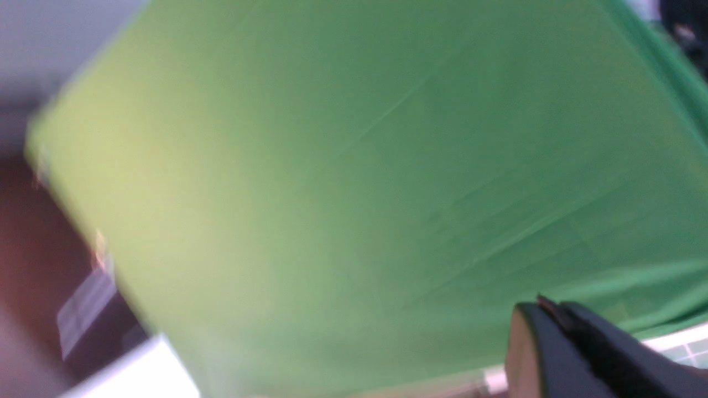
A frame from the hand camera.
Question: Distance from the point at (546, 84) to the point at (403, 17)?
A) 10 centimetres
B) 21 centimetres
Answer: B

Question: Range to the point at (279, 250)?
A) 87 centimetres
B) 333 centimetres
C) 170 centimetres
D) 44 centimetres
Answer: A

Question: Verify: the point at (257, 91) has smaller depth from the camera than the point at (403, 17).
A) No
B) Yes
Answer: A

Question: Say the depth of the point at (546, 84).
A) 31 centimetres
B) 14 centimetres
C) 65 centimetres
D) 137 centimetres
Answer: C

